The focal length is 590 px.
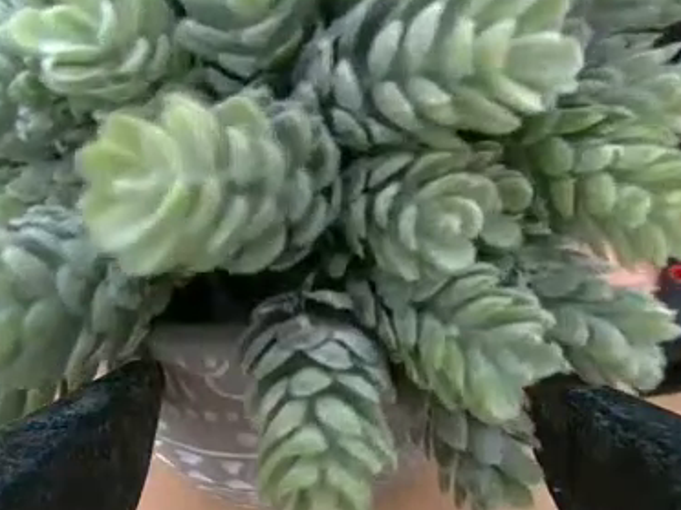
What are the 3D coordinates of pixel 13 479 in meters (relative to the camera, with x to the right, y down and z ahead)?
(-0.035, 0.024, 0.059)

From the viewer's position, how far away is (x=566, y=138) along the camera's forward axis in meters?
0.099

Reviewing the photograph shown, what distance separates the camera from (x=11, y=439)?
6.9 cm

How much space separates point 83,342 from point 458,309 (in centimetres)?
5.7

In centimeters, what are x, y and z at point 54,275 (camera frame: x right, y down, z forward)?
(-4.1, 0.3, 8.2)

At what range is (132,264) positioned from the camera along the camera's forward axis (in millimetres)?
68

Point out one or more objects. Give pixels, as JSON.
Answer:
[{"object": "pot", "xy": [205, 434]}]

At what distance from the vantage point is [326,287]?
3.84 inches

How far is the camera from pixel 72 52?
0.077m

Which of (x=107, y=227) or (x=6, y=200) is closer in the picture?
(x=107, y=227)

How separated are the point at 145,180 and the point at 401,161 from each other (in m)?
0.037

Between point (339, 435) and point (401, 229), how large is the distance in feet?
0.101

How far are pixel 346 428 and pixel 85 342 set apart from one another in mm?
41

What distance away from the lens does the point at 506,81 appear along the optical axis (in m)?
0.078

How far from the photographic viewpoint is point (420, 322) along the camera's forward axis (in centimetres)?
9.2

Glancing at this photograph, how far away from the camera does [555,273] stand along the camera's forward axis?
0.102 meters

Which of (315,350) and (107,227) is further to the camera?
(315,350)
